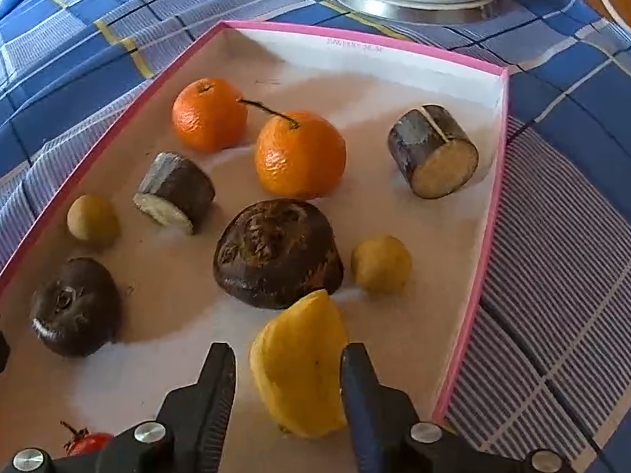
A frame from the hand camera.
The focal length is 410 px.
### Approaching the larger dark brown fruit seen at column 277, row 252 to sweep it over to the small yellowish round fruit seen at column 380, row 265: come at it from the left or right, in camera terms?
Left

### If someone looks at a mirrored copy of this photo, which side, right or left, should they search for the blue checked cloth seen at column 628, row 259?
Left

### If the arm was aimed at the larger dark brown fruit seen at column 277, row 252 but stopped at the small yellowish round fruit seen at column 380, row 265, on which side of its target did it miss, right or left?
Right

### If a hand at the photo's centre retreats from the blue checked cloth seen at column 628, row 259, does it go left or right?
Left

